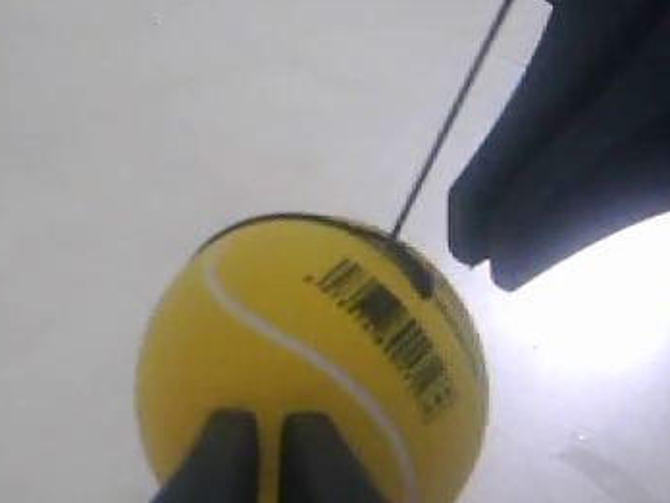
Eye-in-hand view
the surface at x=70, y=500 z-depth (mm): 303
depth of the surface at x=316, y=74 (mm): 666
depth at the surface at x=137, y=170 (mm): 481
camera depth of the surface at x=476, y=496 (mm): 372
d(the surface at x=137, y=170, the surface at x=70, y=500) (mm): 217
